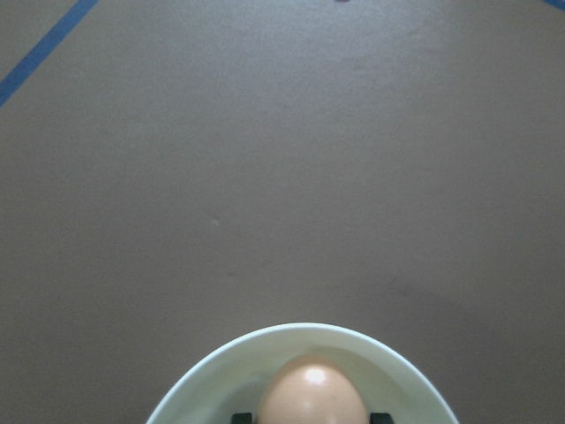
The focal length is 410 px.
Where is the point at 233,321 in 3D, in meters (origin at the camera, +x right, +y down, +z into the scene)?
(-0.026, 0.056, 0.215)

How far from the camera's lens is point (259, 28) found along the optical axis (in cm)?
29.9

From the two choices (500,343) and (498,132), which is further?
(498,132)

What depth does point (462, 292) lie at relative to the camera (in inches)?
9.10

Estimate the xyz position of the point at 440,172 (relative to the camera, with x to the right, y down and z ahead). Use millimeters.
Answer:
(101, -27, 263)

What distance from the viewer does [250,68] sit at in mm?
284

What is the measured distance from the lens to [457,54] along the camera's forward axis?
0.31 meters

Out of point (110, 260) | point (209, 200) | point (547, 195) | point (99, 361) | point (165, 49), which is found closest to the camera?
point (99, 361)

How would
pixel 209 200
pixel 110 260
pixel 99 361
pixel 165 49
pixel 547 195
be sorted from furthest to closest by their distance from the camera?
1. pixel 165 49
2. pixel 547 195
3. pixel 209 200
4. pixel 110 260
5. pixel 99 361

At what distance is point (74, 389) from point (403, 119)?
0.809ft

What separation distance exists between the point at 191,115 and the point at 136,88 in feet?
0.14

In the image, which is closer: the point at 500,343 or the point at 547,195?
the point at 500,343

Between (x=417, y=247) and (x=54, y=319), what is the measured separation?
0.653ft

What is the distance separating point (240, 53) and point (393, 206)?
150mm

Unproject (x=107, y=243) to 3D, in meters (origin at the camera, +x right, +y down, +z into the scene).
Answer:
(-0.096, 0.016, 0.224)

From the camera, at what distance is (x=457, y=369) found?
21.5cm

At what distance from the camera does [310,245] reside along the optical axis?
0.772 ft

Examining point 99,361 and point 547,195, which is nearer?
point 99,361

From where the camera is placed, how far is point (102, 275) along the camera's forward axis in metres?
0.22

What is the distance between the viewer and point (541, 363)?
0.719ft

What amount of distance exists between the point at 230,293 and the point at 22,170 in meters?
0.14

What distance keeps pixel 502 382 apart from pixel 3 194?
289 millimetres

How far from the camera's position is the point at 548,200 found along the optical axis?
0.26 metres
